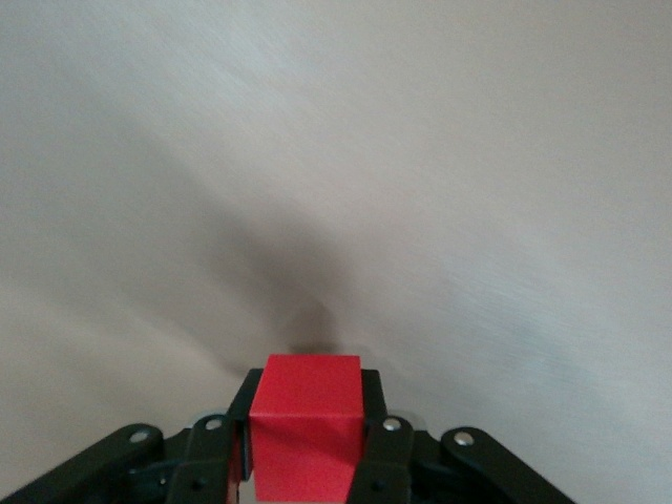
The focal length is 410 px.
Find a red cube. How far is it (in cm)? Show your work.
Pixel: (307, 414)
Edge pixels: (251, 428), (363, 428)
Span in pixels = 363 − 251 = 112 px
Actual span ≈ 3.2 cm
Distance = focal length × actual span ÷ span in pixels = 410 × 3.2 ÷ 112 = 11.7 cm
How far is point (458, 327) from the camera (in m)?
0.177
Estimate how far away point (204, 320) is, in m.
0.178
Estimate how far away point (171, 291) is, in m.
0.176
